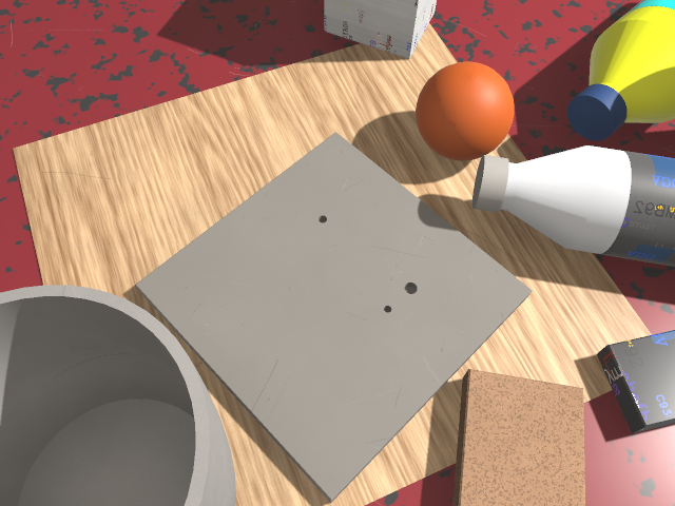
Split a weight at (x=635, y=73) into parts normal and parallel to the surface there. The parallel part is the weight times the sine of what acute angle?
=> about 33°
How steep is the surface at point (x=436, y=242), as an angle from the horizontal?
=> about 0°
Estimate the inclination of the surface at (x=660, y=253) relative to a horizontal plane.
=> about 87°
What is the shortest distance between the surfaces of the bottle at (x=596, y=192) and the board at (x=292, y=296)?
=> about 0.015 meters
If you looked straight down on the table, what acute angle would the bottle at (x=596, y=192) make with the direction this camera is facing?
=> about 81°
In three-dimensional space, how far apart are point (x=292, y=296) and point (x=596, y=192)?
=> about 0.163 meters
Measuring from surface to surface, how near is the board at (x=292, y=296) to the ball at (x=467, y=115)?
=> about 0.028 meters
